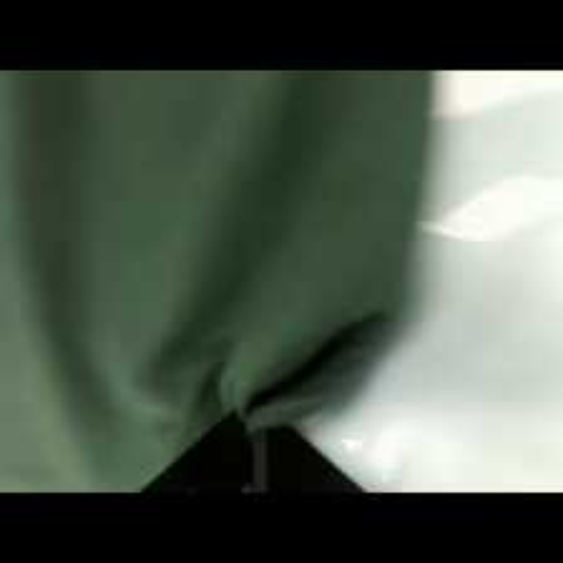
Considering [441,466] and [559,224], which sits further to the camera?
[441,466]

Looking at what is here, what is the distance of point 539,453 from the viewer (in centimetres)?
13.4

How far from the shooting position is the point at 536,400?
12.9 centimetres

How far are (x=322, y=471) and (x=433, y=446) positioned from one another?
1.28 inches

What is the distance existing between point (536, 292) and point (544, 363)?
0.64 inches

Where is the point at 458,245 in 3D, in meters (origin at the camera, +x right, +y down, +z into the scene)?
(0.048, -0.015, 0.130)

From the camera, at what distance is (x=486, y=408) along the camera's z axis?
138 millimetres

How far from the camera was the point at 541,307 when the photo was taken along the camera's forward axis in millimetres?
119

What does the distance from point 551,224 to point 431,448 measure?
68 mm

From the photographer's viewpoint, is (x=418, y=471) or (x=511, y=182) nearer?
(x=511, y=182)

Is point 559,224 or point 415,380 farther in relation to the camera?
point 415,380

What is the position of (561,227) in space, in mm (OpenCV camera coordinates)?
(61, -16, 110)

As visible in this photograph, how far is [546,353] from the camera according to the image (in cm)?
12.2

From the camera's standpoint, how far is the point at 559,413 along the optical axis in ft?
0.416

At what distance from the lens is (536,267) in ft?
0.382

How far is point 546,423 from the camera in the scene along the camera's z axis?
0.130 meters

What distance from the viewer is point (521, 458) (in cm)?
13.8

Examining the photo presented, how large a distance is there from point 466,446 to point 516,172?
0.226ft

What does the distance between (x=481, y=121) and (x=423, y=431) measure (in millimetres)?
79

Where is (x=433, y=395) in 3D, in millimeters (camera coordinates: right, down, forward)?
(49, 21, 148)
